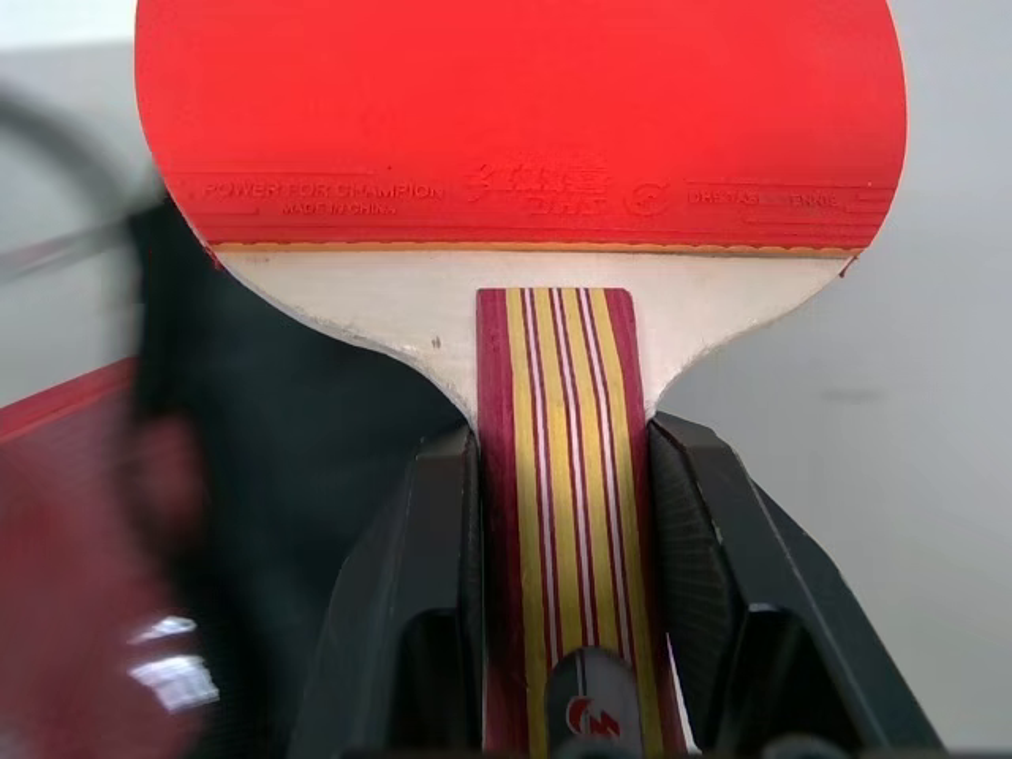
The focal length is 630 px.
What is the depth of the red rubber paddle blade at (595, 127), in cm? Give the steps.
True size ≈ 12.9 cm
Endpoints: (144, 127), (905, 127)
Size in the image = 905 − 144 = 761 px
Depth = focal length × true size ÷ size in the image = 630 × 12.9 ÷ 761 = 10.7 cm
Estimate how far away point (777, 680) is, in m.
0.06
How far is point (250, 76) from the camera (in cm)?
9.5
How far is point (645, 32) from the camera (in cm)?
10.1
